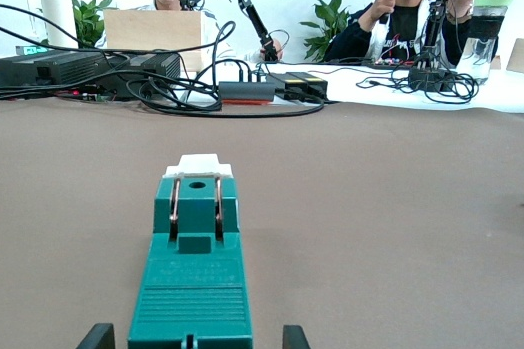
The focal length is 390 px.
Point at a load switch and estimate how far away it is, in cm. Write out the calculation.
Pixel: (190, 299)
Edges: (142, 277), (245, 277)
Size in pixels = 245 - 142 = 103 px
Physical size ~ 4.2 cm
Depth = focal length * physical size / size in pixels = 390 * 4.2 / 103 = 15.9 cm
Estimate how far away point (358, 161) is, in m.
0.385
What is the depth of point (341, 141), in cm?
44.5
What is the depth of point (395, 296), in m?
0.198
